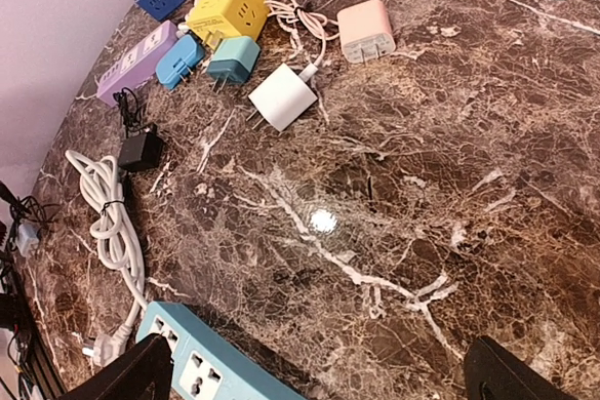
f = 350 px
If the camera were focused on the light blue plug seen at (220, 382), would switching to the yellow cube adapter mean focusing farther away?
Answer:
yes
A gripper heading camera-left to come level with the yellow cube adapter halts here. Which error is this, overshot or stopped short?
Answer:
stopped short
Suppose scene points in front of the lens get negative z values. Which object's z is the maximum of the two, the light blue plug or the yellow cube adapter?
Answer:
the light blue plug
